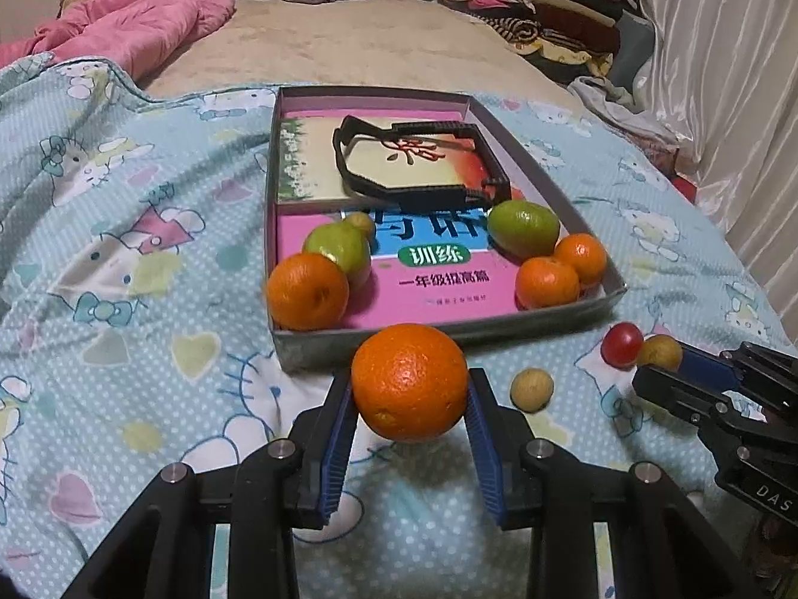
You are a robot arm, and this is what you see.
If pixel size alone were used to judge real size, would that method overestimate or underestimate the pink book relative to the big orange at (410, 381)?
Answer:
underestimate
If a sonar at the camera pinged, whose echo would come back first, the big orange at (410, 381) or the pink book?
Answer:
the big orange
Sorting the big orange at (410, 381) and the pink book by pixel row counted from the top, smallest first, which ends up first in the list: the big orange at (410, 381) or the pink book?
Answer:
the pink book
